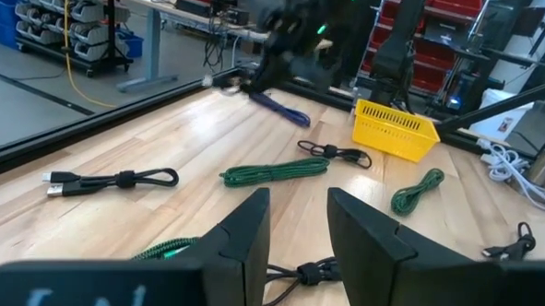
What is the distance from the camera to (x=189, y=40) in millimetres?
4750

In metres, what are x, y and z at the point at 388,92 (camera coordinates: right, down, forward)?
(0.265, -0.138, 0.676)

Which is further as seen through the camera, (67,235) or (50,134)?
(50,134)

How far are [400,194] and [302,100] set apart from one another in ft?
1.257

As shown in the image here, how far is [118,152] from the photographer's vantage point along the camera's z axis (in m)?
0.378

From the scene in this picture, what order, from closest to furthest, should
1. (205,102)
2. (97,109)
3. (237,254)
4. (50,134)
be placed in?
(237,254)
(50,134)
(205,102)
(97,109)

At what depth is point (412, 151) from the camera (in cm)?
53.6

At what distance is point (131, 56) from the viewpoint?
3.284 meters

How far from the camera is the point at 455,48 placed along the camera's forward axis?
355.0cm

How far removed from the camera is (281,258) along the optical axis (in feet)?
0.943

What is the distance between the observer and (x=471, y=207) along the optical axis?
45.1 cm

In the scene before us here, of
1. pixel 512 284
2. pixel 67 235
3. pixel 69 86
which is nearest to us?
pixel 512 284

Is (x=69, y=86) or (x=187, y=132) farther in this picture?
(x=69, y=86)

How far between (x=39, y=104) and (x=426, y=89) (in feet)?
13.639

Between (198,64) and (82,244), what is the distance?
3.843 metres

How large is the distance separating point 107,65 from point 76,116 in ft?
3.449

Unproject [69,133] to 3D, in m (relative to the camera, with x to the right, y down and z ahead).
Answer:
(-0.251, -0.025, 0.368)

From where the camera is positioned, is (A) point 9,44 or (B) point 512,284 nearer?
(B) point 512,284

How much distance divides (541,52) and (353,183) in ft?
14.366

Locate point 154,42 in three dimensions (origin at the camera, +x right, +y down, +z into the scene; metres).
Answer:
(-1.100, -1.028, 2.767)

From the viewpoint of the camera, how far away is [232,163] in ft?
1.361

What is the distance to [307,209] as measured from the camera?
14.23 inches

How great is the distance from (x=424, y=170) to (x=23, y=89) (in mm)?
2872
